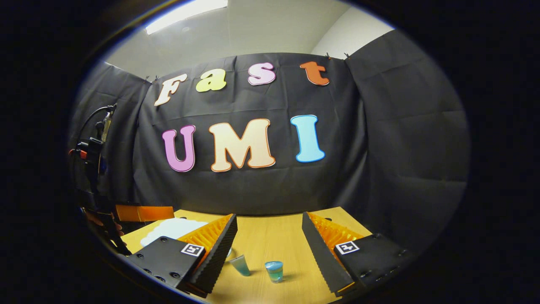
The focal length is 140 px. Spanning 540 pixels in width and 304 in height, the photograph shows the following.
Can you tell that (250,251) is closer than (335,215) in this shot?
Yes

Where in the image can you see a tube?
(240, 265)

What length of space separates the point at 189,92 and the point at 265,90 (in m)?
0.560

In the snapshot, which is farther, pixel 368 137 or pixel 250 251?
pixel 368 137

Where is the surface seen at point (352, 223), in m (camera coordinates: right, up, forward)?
(0.411, -0.381, 0.494)

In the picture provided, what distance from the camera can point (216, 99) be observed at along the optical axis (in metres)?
0.750

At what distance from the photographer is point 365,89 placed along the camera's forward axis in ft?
2.113

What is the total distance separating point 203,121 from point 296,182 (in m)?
0.696

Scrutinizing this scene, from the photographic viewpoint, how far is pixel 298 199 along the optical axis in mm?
730

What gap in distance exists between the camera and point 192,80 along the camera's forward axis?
28.98 inches

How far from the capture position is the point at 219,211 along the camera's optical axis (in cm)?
74.5

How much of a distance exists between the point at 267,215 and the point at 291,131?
1.909 feet

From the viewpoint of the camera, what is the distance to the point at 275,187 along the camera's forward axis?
0.731 m

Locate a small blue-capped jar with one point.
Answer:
(274,271)

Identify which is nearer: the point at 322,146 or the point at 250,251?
the point at 250,251

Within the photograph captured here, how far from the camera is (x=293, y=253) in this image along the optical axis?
384 millimetres

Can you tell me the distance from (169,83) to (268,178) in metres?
1.204

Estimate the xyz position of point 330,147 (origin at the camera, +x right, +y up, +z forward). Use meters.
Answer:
(0.354, 0.058, 0.727)

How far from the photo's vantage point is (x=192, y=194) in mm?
732
